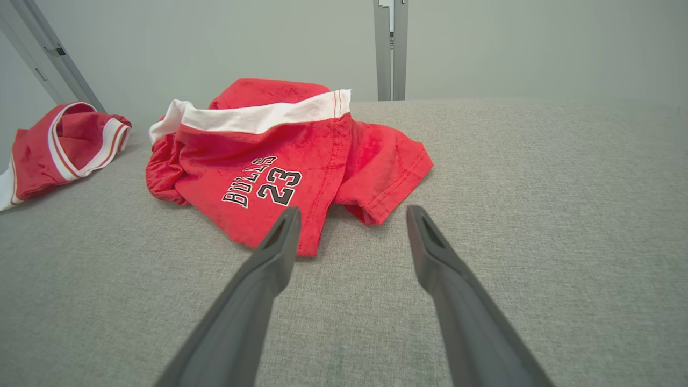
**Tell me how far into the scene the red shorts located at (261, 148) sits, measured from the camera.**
10.0 inches

